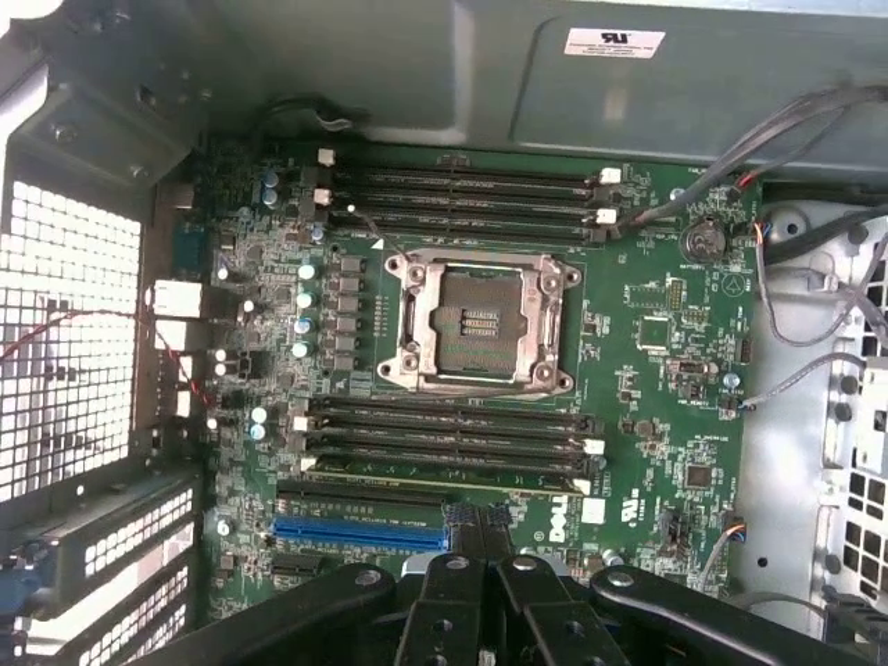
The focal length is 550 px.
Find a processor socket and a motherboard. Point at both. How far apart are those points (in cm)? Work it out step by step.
Processor socket: at (479, 325), depth: about 29.0 cm
Motherboard: at (448, 340), depth: about 29.0 cm
Difference in the image plane: about 1.8 cm
Depth difference = 29.0 - 29.0 = 0.0 cm
Total distance = sqrt(difference in the image plane^2 + depth difference^2) = sqrt(1.8^2 + 0.0^2) = 1.8 cm
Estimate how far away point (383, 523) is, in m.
0.297
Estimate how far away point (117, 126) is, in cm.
20.2
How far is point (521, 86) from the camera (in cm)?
22.0
